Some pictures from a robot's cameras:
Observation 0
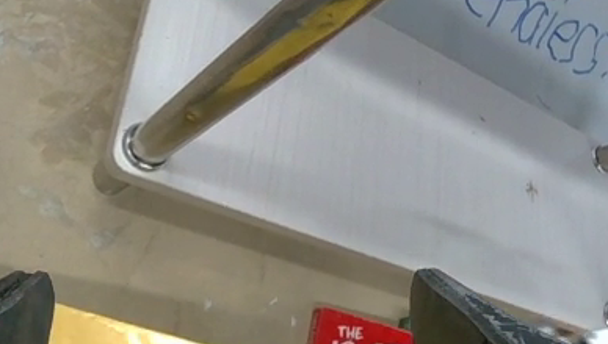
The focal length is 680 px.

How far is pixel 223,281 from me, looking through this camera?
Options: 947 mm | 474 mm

474 mm

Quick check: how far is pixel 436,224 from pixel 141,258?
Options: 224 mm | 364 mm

224 mm

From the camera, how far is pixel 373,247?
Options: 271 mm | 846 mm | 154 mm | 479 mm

479 mm

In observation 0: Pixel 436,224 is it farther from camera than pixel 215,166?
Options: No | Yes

Yes

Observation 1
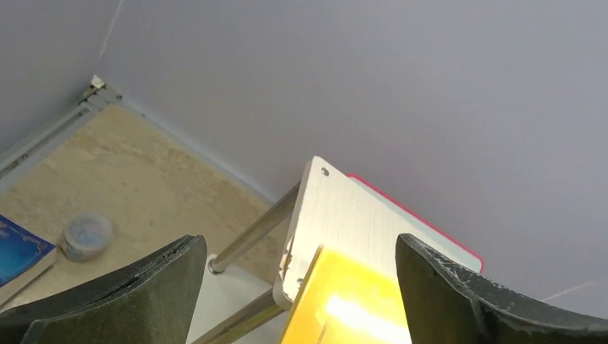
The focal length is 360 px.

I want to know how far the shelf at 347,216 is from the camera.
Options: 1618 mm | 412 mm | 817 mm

412 mm

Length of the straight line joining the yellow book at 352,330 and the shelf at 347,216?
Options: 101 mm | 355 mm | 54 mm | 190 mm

190 mm

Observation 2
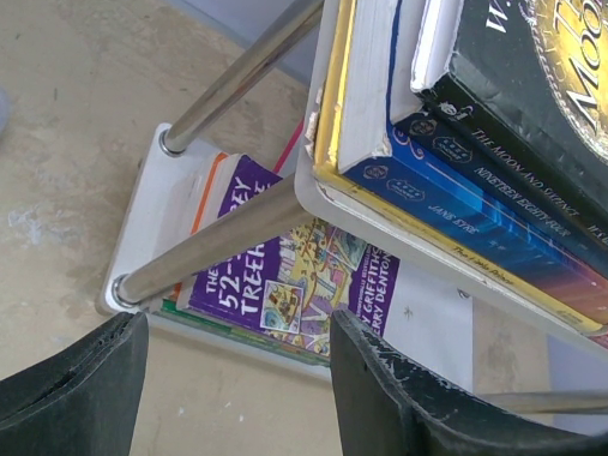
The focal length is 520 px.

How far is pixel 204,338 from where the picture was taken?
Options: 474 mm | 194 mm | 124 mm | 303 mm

474 mm

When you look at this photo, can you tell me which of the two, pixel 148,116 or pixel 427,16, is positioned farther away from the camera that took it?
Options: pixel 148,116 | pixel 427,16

pixel 148,116

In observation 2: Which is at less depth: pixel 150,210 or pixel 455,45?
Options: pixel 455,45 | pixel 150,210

pixel 455,45

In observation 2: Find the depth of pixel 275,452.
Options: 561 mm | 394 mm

561 mm

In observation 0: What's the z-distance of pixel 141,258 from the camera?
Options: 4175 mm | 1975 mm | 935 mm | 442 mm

442 mm

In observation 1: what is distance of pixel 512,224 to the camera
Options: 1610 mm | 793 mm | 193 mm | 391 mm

793 mm

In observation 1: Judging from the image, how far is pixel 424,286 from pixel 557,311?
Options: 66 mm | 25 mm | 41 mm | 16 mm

41 mm

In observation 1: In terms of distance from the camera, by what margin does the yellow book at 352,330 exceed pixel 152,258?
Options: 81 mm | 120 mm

120 mm

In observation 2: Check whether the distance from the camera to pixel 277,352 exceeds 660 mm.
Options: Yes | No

No

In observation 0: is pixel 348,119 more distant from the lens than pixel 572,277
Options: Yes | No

No

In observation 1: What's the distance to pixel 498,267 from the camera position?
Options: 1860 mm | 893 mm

893 mm

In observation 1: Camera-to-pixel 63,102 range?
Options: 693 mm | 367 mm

693 mm

